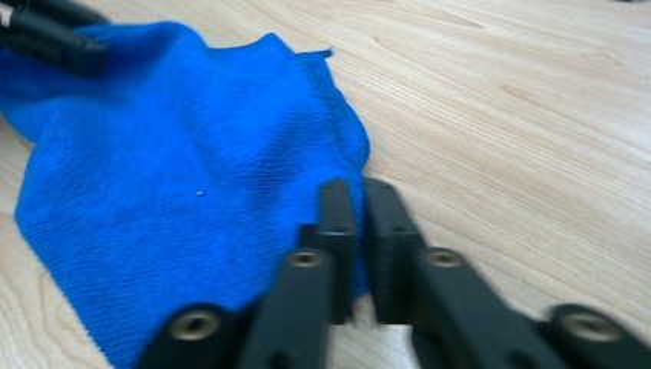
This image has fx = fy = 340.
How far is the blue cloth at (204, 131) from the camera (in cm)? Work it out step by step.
True size ≈ 17.1 cm
Edges: (23, 232), (326, 65)
Size in the image = √((326 − 23)² + (232 − 65)²) = 346 px
Distance = focal length × true size / size in the image = 340 × 17.1 / 346 = 16.8 cm
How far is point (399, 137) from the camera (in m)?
0.179
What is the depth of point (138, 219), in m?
0.133
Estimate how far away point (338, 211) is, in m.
0.086
